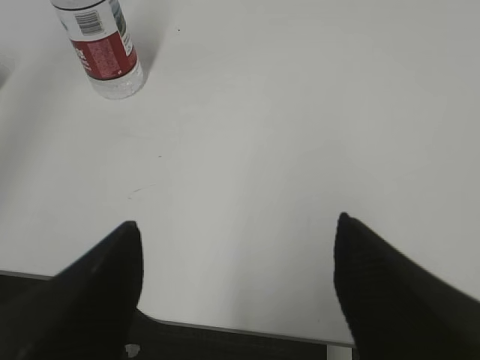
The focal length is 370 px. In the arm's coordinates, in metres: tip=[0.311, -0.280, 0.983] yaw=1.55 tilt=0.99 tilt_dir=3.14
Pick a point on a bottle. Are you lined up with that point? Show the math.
Bottle: at (102, 47)
Where the gripper would land if lowered straight down: (242, 339)
Gap right in the image ~ -0.140 m
Gap up in the image ~ 0.272 m
Image right, in the arm's axes = (cos(yaw), sin(yaw)) = (cos(1.55), sin(1.55)) = (0.021, 1.000)
Image up, in the arm's axes = (-sin(yaw), cos(yaw)) = (-1.000, 0.021)
Move = gap right * image right + gap up * image up = -0.140 * (0.021, 1.000) + 0.272 * (-1.000, 0.021) = (-0.275, -0.134) m
New position = tip + move = (0.311, -0.280) + (-0.275, -0.134) = (0.036, -0.414) m
Length of the move = sqrt((-0.275)**2 + (-0.134)**2) = 0.306 m
Lined up (within 0.02 m)? 0.306 >= 0.02, so no
